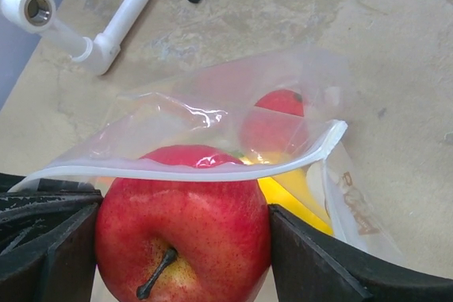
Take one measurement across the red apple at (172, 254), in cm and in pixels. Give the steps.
Actual span ≈ 6.5 cm
Edges: (95, 253), (269, 256)
Span in the image = sqrt((269 - 95)^2 + (256 - 253)^2) = 174 px
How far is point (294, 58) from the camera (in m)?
0.357
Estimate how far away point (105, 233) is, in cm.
12.5
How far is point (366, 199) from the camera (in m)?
0.299
